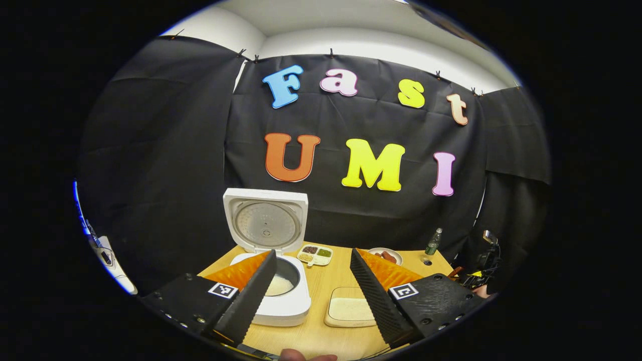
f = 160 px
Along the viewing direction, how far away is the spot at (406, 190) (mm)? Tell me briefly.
The estimated depth of the spot at (406, 190) from the camera is 820 millimetres.
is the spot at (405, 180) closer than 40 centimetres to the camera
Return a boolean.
false
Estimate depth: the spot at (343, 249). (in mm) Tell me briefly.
The camera is separated from the spot at (343, 249) by 767 millimetres.
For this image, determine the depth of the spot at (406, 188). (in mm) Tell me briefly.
Measured from the camera, the spot at (406, 188) is 820 millimetres away.
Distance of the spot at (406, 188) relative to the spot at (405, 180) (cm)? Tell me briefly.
The Euclidean distance from the spot at (405, 180) to the spot at (406, 188) measures 5.3 centimetres.
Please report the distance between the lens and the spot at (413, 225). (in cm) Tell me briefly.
The camera is separated from the spot at (413, 225) by 82.4 centimetres.
